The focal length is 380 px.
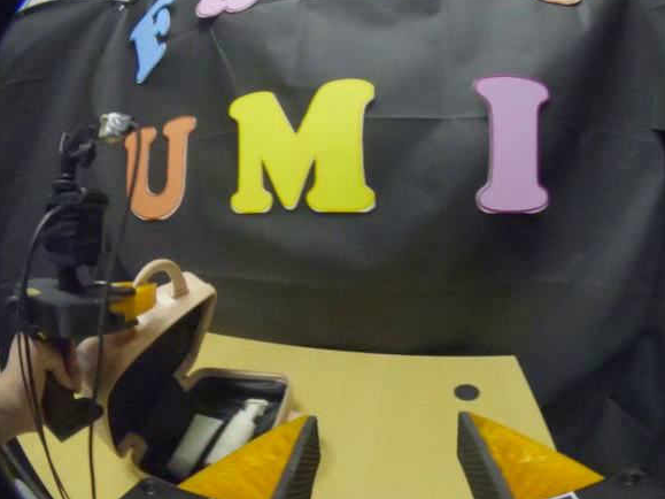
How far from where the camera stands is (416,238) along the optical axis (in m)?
0.802

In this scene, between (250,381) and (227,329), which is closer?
(250,381)

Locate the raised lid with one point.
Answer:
(160, 327)

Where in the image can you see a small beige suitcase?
(169,378)

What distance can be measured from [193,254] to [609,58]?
1.195 metres

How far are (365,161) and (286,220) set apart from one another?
23.6 centimetres

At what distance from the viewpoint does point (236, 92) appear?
0.842 meters

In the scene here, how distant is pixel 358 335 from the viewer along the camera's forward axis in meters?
0.902

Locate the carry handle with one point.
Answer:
(164, 268)

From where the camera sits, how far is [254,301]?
3.132 feet

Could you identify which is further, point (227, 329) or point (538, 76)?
point (227, 329)

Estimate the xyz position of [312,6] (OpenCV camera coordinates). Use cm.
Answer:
(-7.1, -67.4, 73.8)

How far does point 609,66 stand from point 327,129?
68.6cm

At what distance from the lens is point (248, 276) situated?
94.1 centimetres

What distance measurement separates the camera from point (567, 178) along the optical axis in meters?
0.693

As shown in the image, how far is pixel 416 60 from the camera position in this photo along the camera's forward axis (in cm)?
71.0

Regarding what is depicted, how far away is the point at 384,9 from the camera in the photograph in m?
0.699

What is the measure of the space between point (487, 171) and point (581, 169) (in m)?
0.222

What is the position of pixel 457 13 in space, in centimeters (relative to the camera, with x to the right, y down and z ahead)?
(25.1, -61.3, 65.6)
